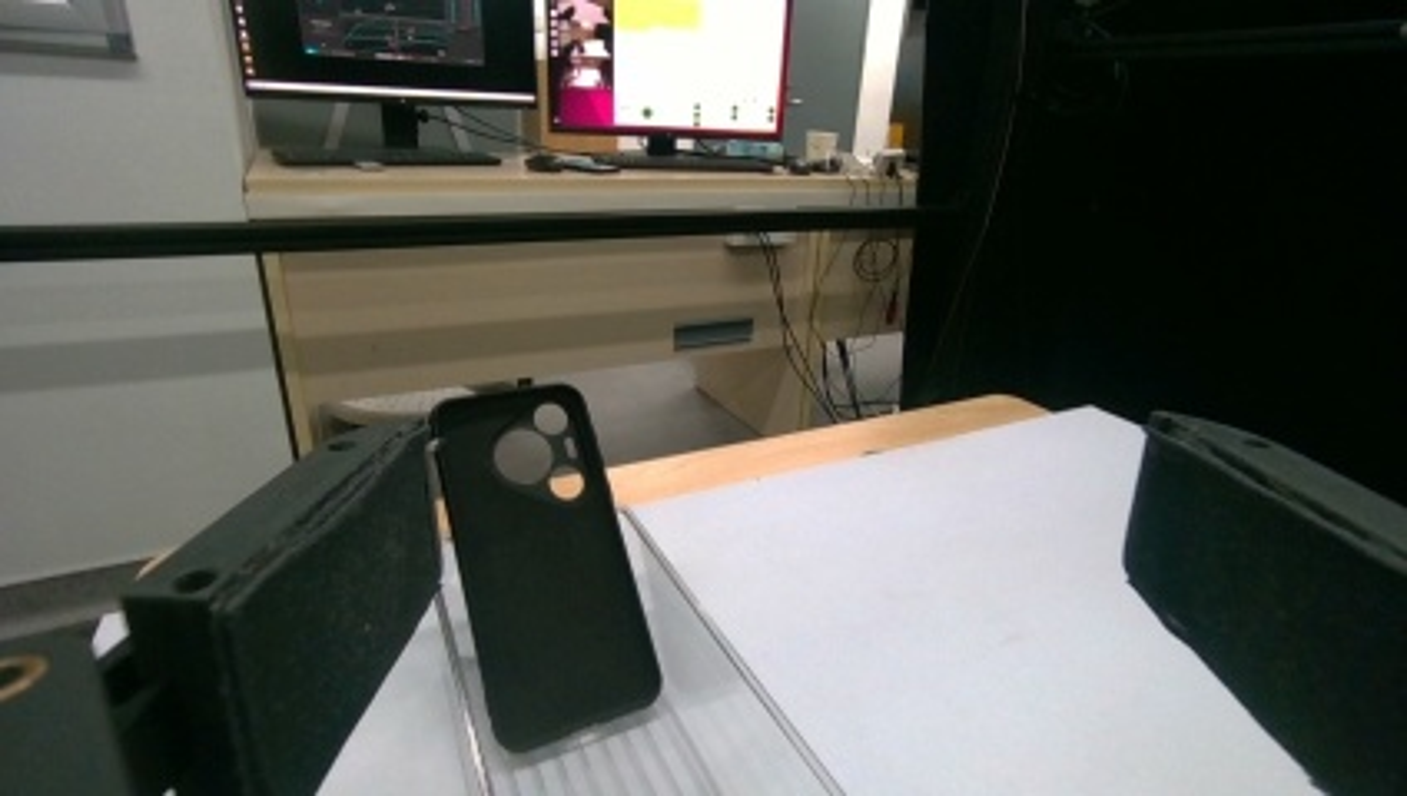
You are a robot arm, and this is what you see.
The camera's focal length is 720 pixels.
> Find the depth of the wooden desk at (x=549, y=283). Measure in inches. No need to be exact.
59 inches
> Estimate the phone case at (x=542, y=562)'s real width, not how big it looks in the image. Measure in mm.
76 millimeters
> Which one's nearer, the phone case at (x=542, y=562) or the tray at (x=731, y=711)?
The tray
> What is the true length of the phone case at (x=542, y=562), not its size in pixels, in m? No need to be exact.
0.16 meters
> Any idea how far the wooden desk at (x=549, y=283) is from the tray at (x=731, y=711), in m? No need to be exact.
1.31 meters
